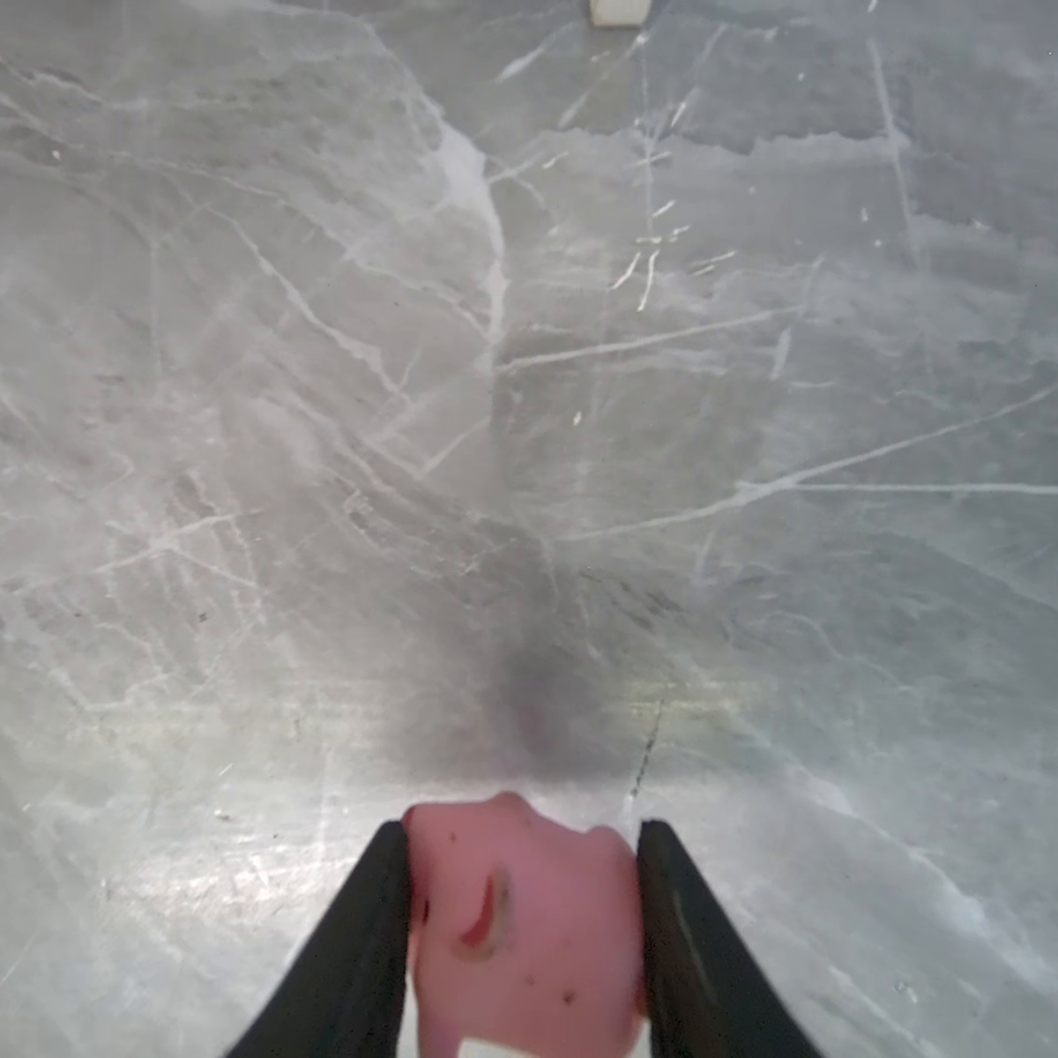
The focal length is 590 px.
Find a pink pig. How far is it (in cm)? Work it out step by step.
Location: (524, 916)
Opposite edges: (412, 933), (640, 920)
Span in pixels = sqrt((640 - 412)^2 + (933 - 920)^2) = 228 px
Real span: about 3.2 cm
Distance = focal length * real span / span in pixels = 590 * 3.2 / 228 = 8.3 cm
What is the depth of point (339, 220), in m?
0.134
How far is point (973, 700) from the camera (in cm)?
13.9
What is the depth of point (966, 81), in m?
0.139
